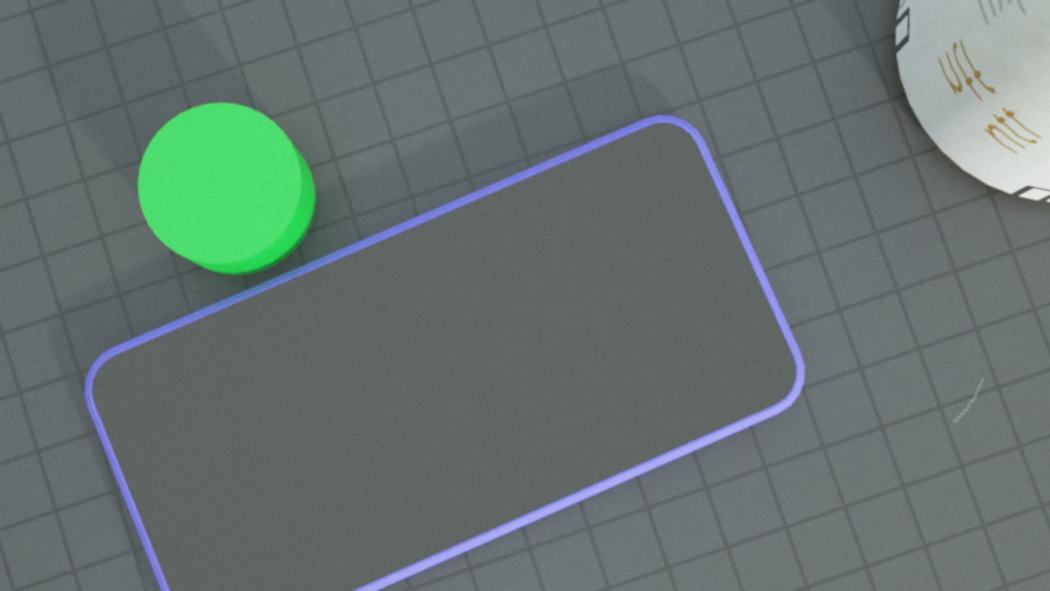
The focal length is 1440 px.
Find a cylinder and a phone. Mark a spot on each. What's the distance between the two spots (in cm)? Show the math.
Cylinder: at (226, 189), depth ≈ 31.0 cm
Phone: at (449, 375), depth ≈ 31.9 cm
Gap in the image plane ≈ 6.2 cm
Depth gap = 31.9 - 31.0 = 0.9 cm
Distance = √(gap in the image plane² + depth gap²) = √(6.2² + 0.9²) = 6.3 cm
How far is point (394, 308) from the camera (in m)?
0.320
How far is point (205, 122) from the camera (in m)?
0.312
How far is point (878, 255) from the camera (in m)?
0.330
